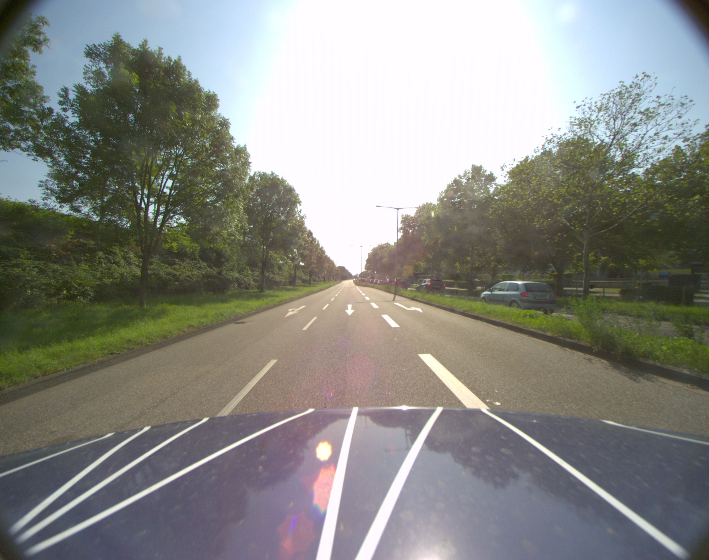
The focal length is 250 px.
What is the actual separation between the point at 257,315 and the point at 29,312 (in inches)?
296

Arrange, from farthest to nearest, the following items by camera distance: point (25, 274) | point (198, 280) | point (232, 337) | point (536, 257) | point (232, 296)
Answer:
point (536, 257) > point (198, 280) > point (232, 296) > point (25, 274) > point (232, 337)

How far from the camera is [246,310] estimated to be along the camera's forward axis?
40.3 ft

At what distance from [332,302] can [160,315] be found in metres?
10.9

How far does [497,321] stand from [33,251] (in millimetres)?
20500

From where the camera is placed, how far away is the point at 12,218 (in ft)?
46.5

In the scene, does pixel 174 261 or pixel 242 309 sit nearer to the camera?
pixel 242 309

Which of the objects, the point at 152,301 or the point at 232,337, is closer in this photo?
the point at 232,337

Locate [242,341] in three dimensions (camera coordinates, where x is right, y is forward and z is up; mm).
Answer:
(-3268, 7175, -1691)

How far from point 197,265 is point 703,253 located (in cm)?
3979

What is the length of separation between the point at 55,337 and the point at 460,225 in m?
33.0

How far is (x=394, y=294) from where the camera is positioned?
2522 cm

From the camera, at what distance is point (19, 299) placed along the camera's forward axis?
8.22 meters

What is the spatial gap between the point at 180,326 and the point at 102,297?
7495 mm

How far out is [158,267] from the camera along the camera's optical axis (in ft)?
60.6

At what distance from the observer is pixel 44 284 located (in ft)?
32.1

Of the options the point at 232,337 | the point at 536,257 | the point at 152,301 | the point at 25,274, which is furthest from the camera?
the point at 536,257

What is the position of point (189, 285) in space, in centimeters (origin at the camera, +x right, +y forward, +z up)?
(-1230, 1841, -18)

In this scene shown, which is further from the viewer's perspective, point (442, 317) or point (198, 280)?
point (198, 280)

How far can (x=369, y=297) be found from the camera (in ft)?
73.0

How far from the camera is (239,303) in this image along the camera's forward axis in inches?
574

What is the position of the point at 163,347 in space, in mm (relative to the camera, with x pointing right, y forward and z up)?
(-4783, 6192, -1610)

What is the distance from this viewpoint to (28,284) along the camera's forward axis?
8.76 m
